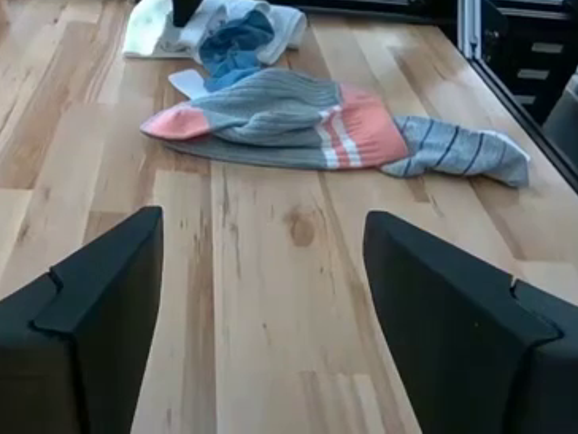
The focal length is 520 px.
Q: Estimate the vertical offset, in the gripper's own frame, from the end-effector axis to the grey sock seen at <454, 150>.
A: Down by 10.1 cm
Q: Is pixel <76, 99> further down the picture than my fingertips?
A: Nope
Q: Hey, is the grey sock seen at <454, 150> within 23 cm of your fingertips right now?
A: Nope
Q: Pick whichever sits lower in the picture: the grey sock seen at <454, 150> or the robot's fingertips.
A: The robot's fingertips
